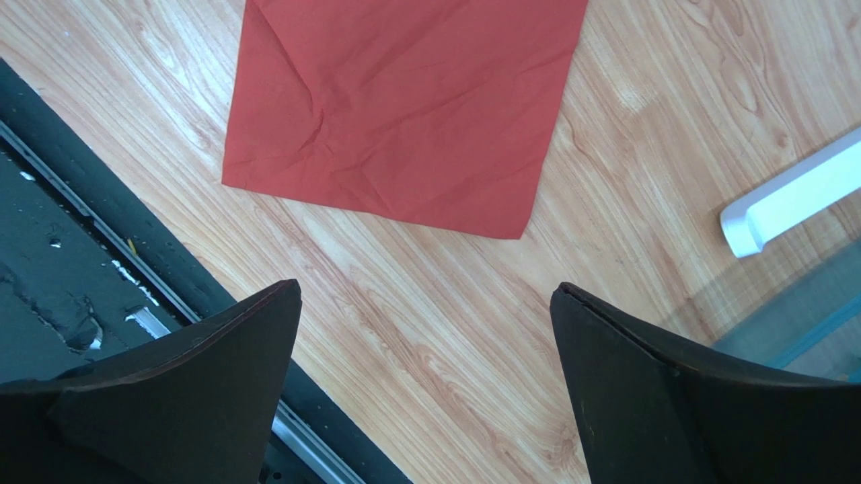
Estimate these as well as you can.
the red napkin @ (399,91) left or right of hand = left
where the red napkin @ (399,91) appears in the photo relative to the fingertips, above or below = above
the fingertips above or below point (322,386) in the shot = above
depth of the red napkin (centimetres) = 27.2
